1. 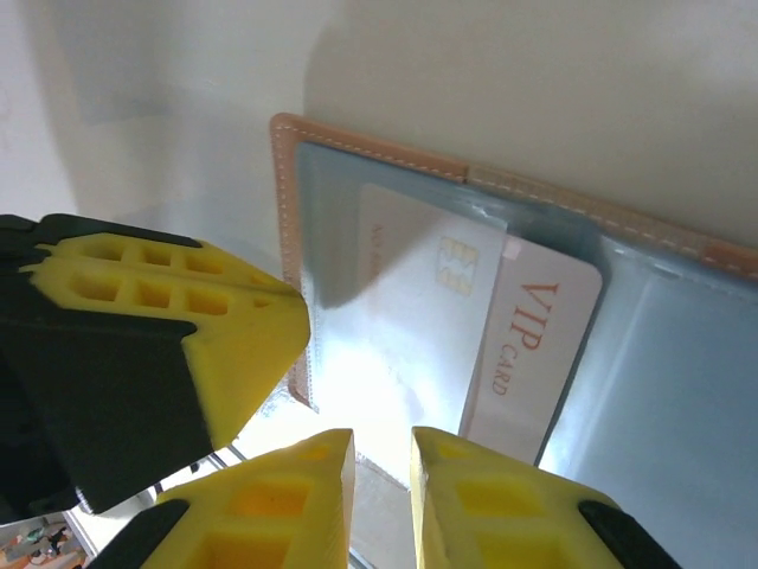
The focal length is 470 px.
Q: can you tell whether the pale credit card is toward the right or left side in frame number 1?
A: right
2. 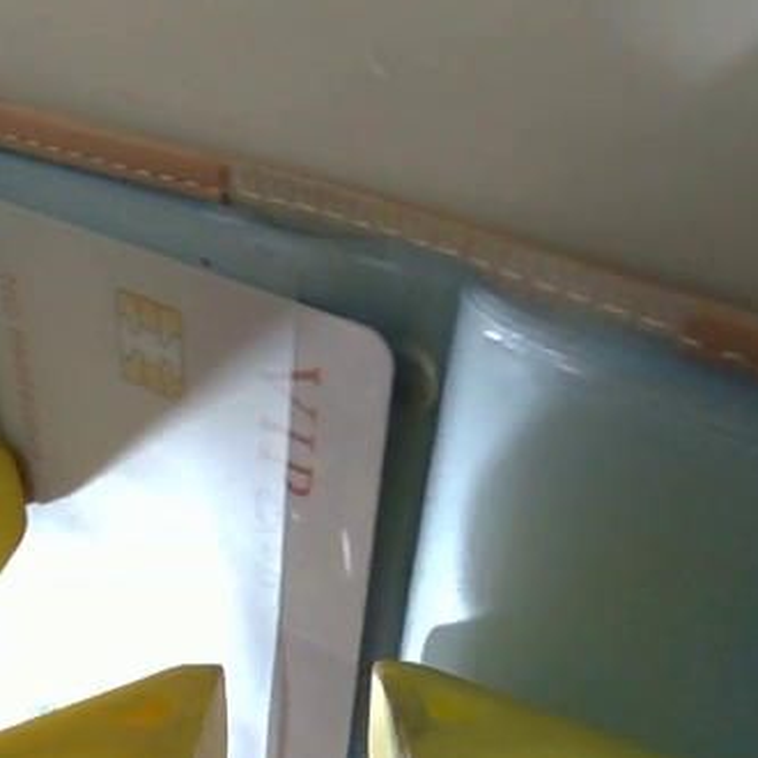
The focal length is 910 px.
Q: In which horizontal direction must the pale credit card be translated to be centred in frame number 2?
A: right
